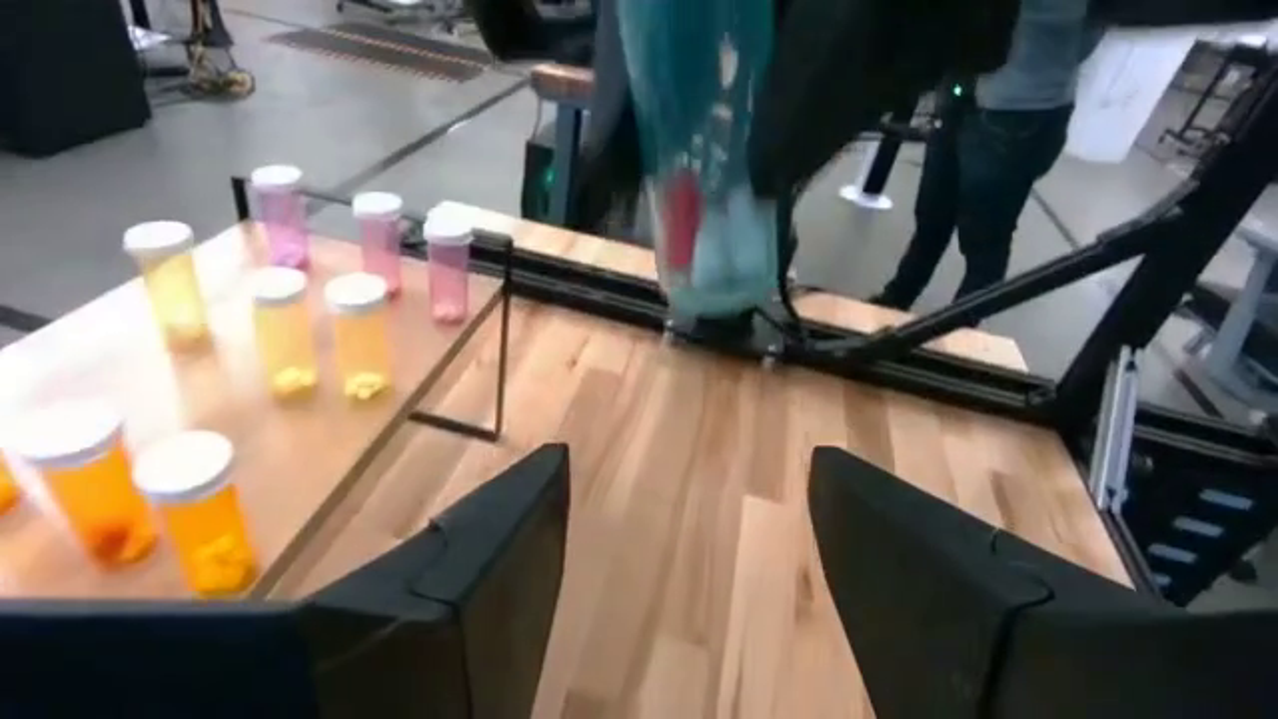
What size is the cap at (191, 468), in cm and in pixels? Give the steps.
Actual size: about 2.8 cm
Edge pixels: (134, 468), (228, 468)
Size in pixels = 228 - 134 = 94 px
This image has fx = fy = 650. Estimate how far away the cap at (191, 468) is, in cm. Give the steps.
Depth = focal length * actual size / size in pixels = 650 * 2.8 / 94 = 19.4 cm
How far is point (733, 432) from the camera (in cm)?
57.1
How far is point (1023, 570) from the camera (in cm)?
6.6
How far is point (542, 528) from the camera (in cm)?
8.3
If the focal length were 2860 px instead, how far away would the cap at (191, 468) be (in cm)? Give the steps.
Depth = focal length * actual size / size in pixels = 2860 * 2.8 / 94 = 85.2 cm
